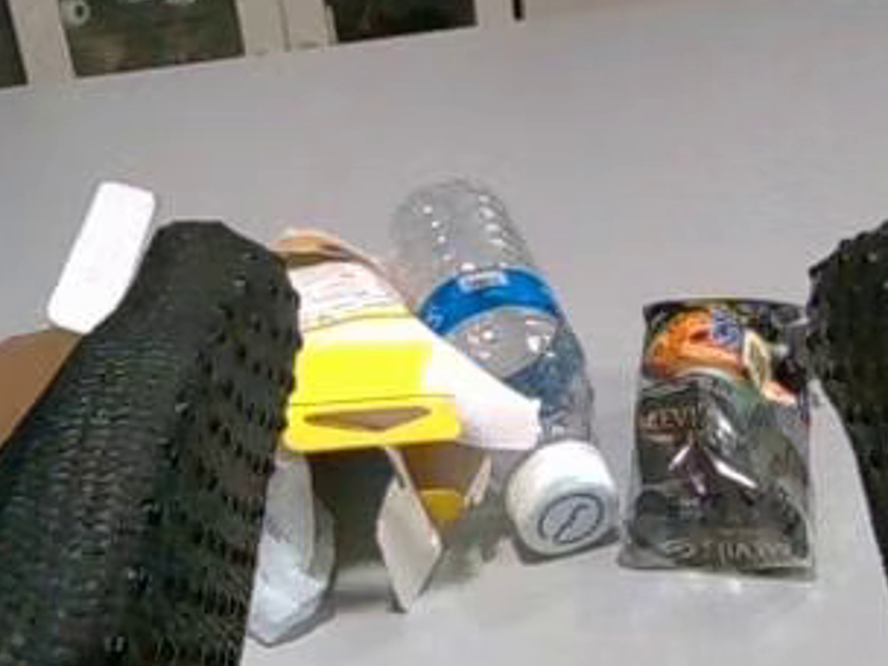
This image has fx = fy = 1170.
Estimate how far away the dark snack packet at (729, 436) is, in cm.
31.4
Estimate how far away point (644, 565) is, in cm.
30.5
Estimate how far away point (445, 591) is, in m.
0.308
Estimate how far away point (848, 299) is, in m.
0.098
